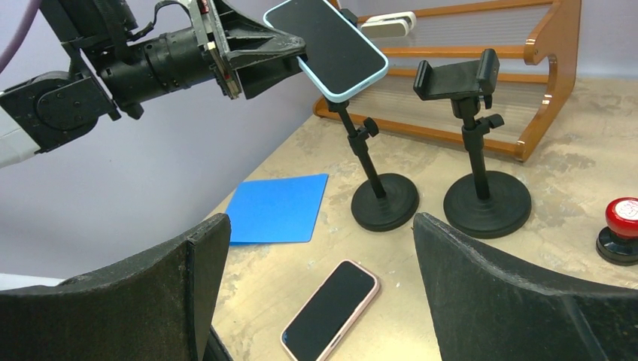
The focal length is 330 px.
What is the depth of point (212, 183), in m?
0.763
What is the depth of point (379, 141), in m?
0.661
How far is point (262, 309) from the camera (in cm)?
51.5
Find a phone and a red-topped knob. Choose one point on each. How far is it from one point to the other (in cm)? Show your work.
Phone: pixel (313, 334), depth ≈ 43.6 cm
Red-topped knob: pixel (621, 213), depth ≈ 31.0 cm
Offset across the image ≈ 34.6 cm
Depth offset = 43.6 - 31.0 = 12.6 cm
Distance = √(offset across the image² + depth offset²) = √(34.6² + 12.6²) = 36.8 cm
